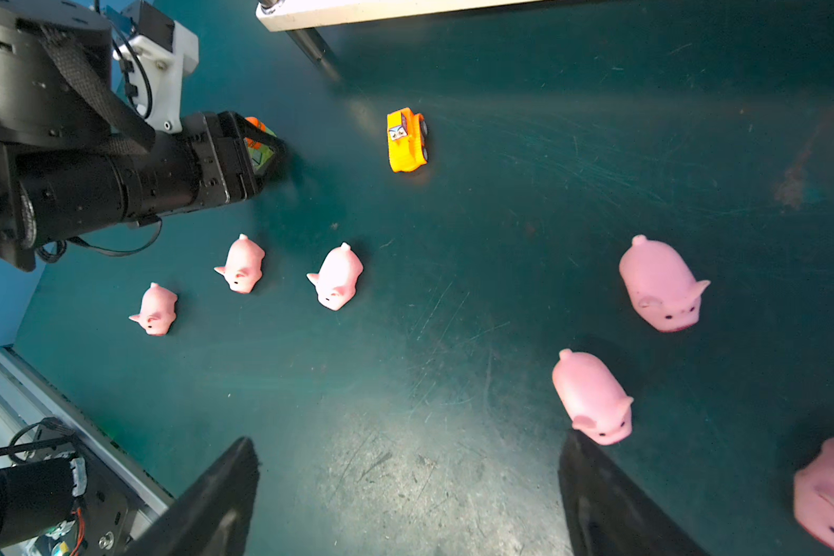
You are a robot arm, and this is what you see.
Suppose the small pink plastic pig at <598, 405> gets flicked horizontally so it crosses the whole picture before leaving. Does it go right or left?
left

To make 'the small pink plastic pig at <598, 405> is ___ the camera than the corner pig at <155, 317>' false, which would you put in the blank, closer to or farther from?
farther from

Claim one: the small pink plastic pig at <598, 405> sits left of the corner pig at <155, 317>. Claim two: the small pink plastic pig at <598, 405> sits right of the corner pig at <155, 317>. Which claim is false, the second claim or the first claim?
the first claim

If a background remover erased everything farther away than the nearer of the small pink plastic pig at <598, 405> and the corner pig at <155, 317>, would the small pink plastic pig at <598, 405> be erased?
no

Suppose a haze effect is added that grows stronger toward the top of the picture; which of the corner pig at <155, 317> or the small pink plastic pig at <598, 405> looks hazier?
the corner pig

